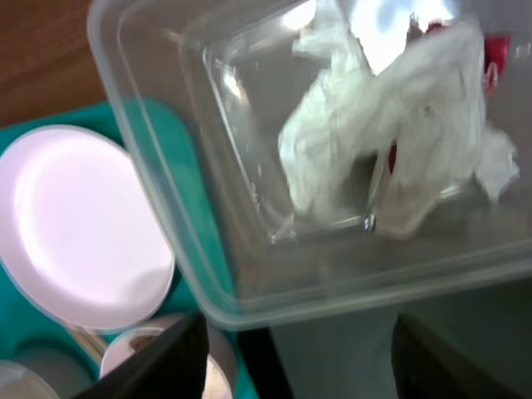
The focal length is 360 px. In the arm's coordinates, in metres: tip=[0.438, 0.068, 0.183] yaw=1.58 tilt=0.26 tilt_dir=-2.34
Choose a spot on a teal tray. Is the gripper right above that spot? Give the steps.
Teal tray: at (11, 327)
Going straight down, the gripper lands at: (344, 188)
Offset right in the picture ≈ -0.352 m
Offset up in the picture ≈ -0.176 m
Picture right, in the arm's axes = (cos(yaw), sin(yaw)) = (cos(1.58), sin(1.58)) = (-0.009, 1.000)
Picture up, in the arm's axes = (-sin(yaw), cos(yaw)) = (-1.000, -0.009)
Move = offset right × picture right + offset up × picture up = -0.352 × (-0.009, 1.000) + (-0.176) × (-1.000, -0.009) = (0.179, -0.350) m
New position = tip + move = (0.438, 0.068) + (0.179, -0.350) = (0.617, -0.282) m
Length of the move = √(0.179² + (-0.350)²) = 0.393 m
Lined up (within 0.02 m)? 0.393 ≥ 0.02, so no
